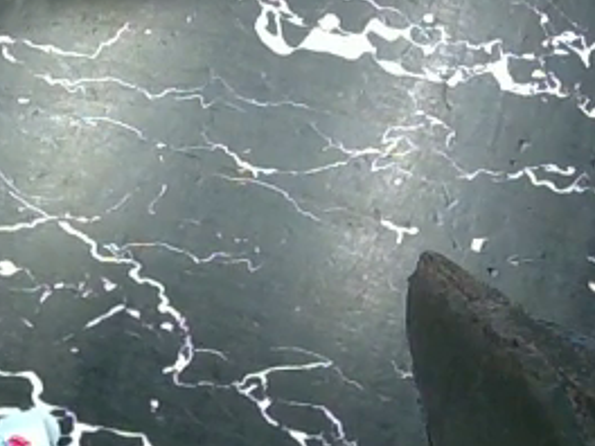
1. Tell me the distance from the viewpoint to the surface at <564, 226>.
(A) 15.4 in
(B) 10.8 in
A
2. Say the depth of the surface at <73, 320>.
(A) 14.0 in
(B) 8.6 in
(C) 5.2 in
A
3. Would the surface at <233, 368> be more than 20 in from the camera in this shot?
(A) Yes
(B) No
B
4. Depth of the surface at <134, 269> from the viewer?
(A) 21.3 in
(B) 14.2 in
B
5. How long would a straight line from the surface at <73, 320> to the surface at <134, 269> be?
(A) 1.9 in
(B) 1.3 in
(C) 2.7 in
B
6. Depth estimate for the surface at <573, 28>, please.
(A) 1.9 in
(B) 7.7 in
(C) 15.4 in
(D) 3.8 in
C
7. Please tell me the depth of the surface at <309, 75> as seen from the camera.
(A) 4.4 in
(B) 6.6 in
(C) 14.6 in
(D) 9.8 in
C
